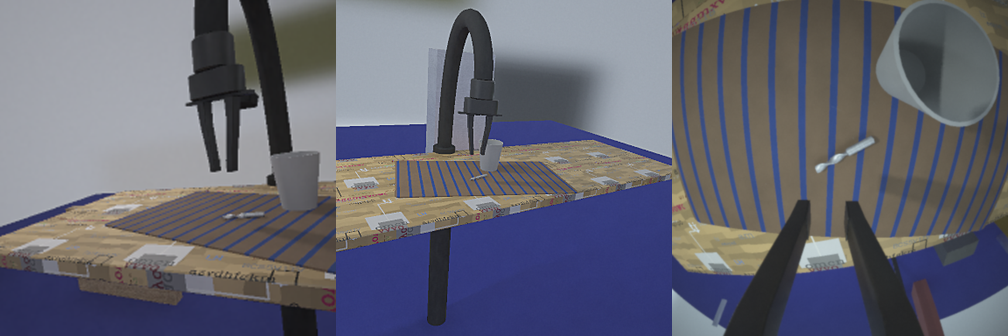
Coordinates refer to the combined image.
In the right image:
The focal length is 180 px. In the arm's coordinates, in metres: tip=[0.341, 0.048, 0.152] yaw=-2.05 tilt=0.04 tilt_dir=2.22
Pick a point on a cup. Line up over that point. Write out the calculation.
Cup: pixel (941, 63)
Where the gripper would land: (829, 166)
Offset right in the image ≈ 0.104 m
Offset up in the image ≈ 0.129 m
Image right, in the arm's axes = (cos(yaw), sin(yaw)) = (cos(-2.05), sin(-2.05)) = (-0.461, -0.887)
Image up, in the arm's axes = (-sin(yaw), cos(yaw)) = (0.887, -0.461)
Move = offset right · image right + offset up · image up = 0.104 · (-0.461, -0.887) + 0.129 · (0.887, -0.461) = (0.066, -0.152) m
Target = tip + move = (0.341, 0.048) + (0.066, -0.152) = (0.407, -0.104) m
Length of the move = √(0.066² + (-0.152)²) = 0.166 m
Already lined up (within 0.02 m)? 0.166 ≥ 0.02, so no
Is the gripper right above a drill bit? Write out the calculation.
Drill bit: pixel (848, 151)
Where the gripper would land: (829, 166)
Offset right in the image ≈ 0.020 m
Offset up in the image ≈ 0.023 m
Image right, in the arm's axes = (cos(yaw), sin(yaw)) = (cos(-2.05), sin(-2.05)) = (-0.461, -0.887)
Image up, in the arm's axes = (-sin(yaw), cos(yaw)) = (0.887, -0.461)
Move = offset right · image right + offset up · image up = 0.020 · (-0.461, -0.887) + 0.023 · (0.887, -0.461) = (0.011, -0.028) m
Target = tip + move = (0.341, 0.048) + (0.011, -0.028) = (0.352, 0.020) m
Length of the move = √(0.011² + (-0.028)²) = 0.030 m
Lined up (within 0.02 m)? 0.030 ≥ 0.02, so no
